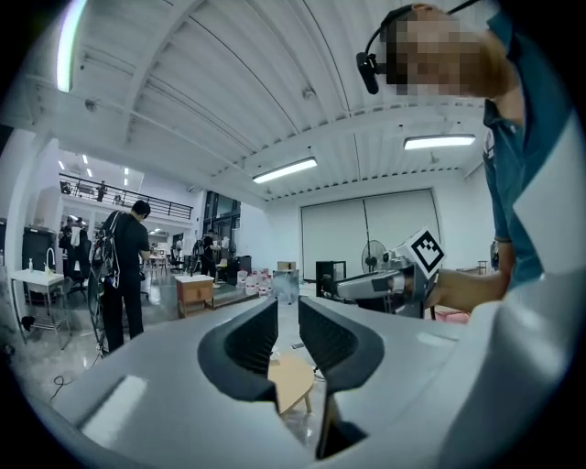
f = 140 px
does the spot at (x=346, y=114) sit closer to the lens than the spot at (x=350, y=285) does
(1) Yes
(2) No
=> 2
If I'm looking through this camera, how far away is the spot at (x=305, y=289)?
(1) 28.1 m
(2) 7.1 m
(3) 3.6 m
(4) 14.2 m
=> 3
I want to know how far the spot at (x=304, y=233) is from the camera.
(1) 7.1 m
(2) 4.0 m
=> 2
